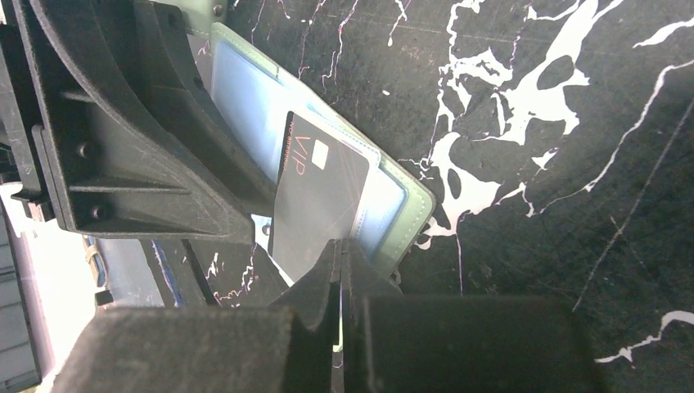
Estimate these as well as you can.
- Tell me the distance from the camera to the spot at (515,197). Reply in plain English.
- Depth: 4.2 inches.
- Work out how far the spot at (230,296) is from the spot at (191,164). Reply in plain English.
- roughly 6.0 inches
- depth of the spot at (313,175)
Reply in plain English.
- The camera is 6.3 inches from the spot at (313,175).
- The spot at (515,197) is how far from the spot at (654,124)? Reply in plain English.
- That's roughly 1.4 inches.
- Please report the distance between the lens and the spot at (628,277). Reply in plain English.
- Somewhere near 3.5 inches.
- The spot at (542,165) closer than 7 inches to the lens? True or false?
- True
